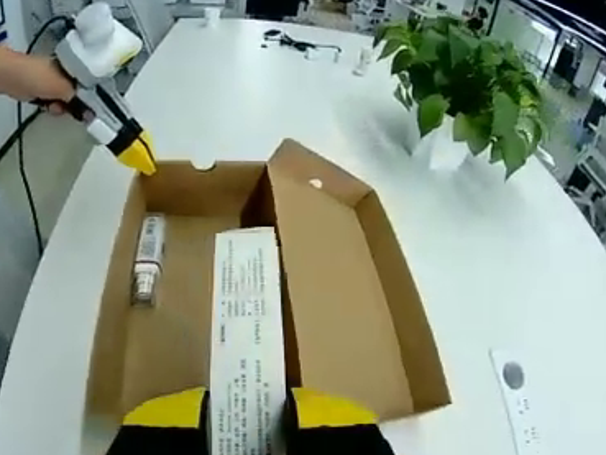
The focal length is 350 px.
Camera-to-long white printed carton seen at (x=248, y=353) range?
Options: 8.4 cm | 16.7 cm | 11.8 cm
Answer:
11.8 cm
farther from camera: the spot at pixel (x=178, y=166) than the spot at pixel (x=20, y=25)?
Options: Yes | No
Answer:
No
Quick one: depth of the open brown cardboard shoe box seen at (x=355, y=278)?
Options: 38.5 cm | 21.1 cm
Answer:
38.5 cm
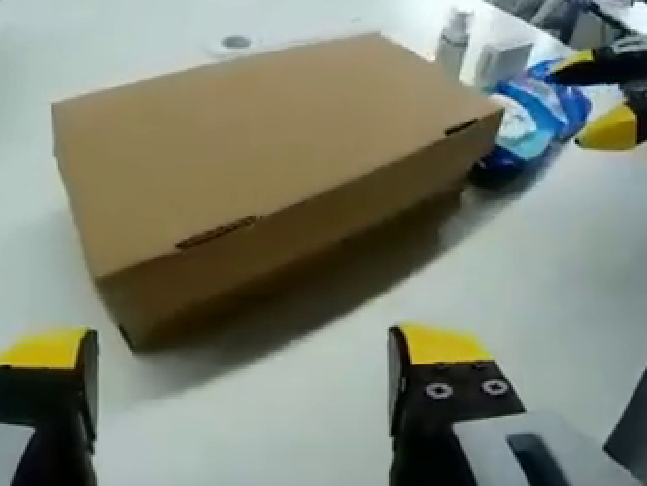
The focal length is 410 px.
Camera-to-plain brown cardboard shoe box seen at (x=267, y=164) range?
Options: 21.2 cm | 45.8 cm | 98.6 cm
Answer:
21.2 cm
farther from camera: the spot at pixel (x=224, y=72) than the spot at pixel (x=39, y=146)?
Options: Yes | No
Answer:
No
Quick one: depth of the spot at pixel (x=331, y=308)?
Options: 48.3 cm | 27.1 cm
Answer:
27.1 cm
